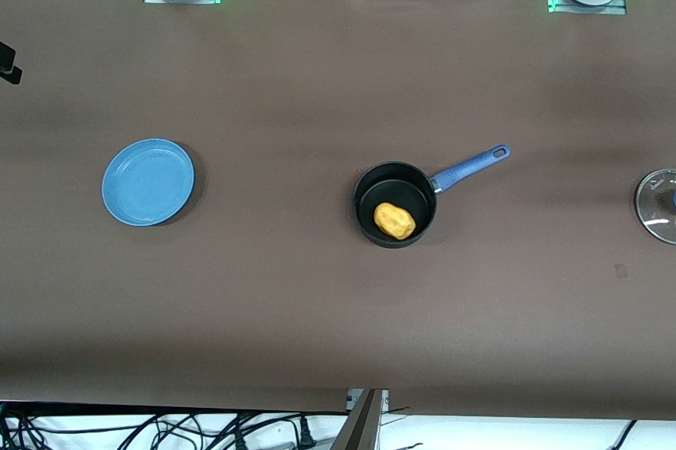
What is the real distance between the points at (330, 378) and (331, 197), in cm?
36.9
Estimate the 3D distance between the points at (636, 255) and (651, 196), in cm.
14.0
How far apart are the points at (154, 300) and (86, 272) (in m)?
0.158
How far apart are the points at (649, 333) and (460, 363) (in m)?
0.386
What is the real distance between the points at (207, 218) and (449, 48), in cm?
68.6
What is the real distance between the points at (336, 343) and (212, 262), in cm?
30.9
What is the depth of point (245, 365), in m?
0.980
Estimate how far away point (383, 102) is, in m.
1.165
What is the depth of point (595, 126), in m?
1.143
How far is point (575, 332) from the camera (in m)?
1.002
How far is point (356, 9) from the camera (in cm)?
123.0
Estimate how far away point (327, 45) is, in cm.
121.5
